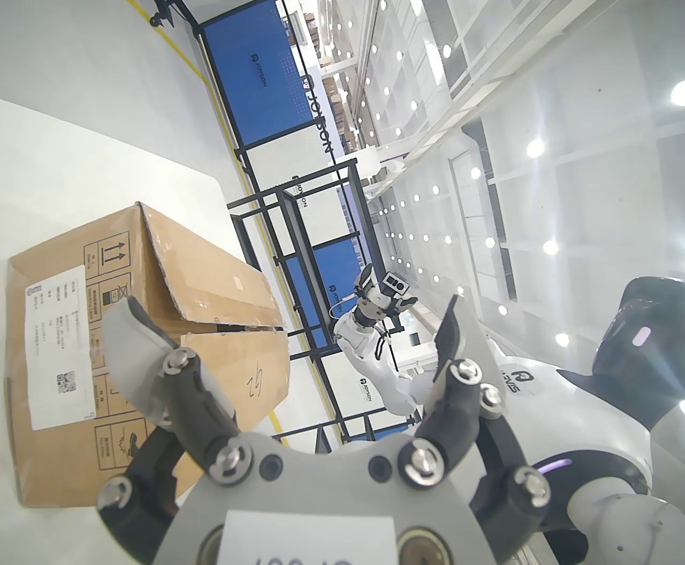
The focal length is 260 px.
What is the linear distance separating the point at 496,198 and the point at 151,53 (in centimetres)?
526.9

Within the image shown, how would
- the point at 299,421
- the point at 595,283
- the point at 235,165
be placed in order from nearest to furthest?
1. the point at 299,421
2. the point at 235,165
3. the point at 595,283

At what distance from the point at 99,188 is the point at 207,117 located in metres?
2.752

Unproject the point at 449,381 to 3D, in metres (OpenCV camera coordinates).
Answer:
(0.036, 0.028, 0.075)

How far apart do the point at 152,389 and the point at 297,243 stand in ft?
3.638

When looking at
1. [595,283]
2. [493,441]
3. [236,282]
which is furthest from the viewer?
[595,283]

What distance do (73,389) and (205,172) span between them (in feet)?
7.583

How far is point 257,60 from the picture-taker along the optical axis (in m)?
2.776

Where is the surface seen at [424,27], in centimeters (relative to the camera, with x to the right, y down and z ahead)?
(167.3, -449.5, 410.7)

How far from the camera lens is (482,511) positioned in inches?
2.41

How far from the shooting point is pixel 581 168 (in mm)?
3163

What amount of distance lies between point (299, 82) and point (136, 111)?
6.883 feet

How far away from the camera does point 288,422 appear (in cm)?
232.0

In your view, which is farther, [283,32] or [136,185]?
[283,32]

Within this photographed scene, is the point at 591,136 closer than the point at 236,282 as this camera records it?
No

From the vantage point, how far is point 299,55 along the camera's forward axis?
109.22 inches

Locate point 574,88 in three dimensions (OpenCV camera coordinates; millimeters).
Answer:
(3214, -2592, 2969)

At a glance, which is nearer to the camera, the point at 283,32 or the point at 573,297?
the point at 283,32

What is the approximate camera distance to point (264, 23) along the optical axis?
8.807 feet

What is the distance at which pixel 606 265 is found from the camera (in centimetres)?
315.0

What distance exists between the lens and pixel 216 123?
266.0cm

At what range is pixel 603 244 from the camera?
3.131 m

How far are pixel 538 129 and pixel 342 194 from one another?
320.6cm
